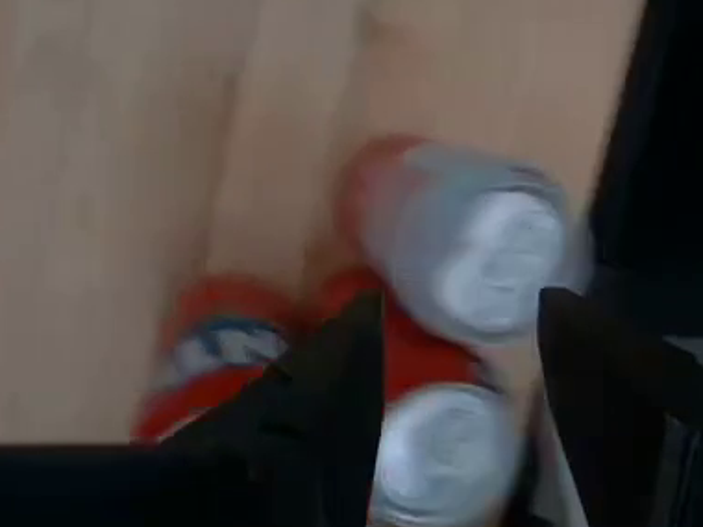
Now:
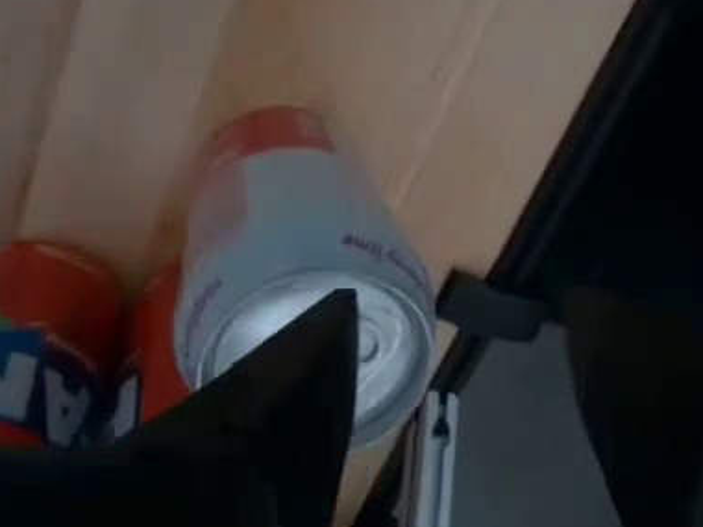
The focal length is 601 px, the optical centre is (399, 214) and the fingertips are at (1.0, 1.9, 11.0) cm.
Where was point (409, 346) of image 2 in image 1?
[560, 248]
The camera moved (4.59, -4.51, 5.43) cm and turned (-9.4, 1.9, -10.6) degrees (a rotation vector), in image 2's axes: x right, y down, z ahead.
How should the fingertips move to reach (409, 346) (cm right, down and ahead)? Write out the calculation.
Same point in image 1: (560, 248)
Lens distortion: small
Without the rotation = (560, 248) rotated by (9.4, -1.9, 10.6) degrees = (539, 177)
Shift in y = 177 - 346 = -169 px
Pixels from centre = 177 - 214 = -37 px
Depth = (focal length * move down - pixels from centre * move ahead) / shift = (601 * (-4.51) - (-37) * 5.43) / (-169) = (-2710.51 - (-200.91)) / (-169) = -2509.6 / (-169) = 14.8 cm
Right of the camera = (x - centre x) * depth / focal length = (409 - 399) * 14.8 / 601 = 0.2 cm
Down from the camera = (y - centre y) * depth / focal length = (346 - 214) * 14.8 / 601 = 3.3 cm
From the fingertips = (right, down, depth) - fingertips = (0.2, 3.3, 14.8) - (1.0, 1.9, 11.0) = (-0.8, 1.4, 3.8) cm
Between the fingers? no
